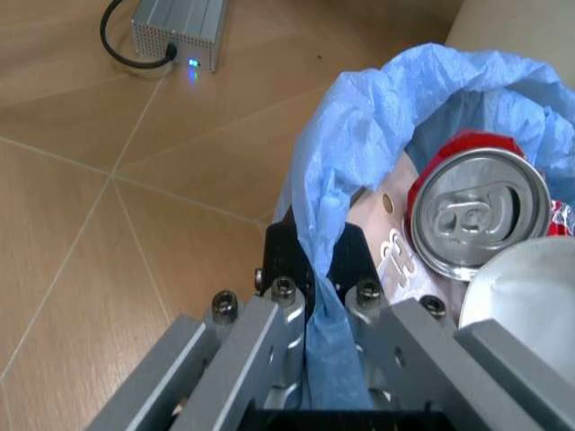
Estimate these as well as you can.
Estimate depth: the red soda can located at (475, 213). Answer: ~12.3 centimeters
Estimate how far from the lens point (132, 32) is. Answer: ~46.7 centimeters
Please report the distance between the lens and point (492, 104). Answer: ~14.5 centimeters
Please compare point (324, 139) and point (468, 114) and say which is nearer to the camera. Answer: point (324, 139)
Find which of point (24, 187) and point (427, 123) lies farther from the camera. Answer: point (24, 187)
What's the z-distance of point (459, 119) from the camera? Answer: ~15.0 centimeters
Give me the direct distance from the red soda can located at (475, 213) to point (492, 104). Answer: ~5.3 centimeters
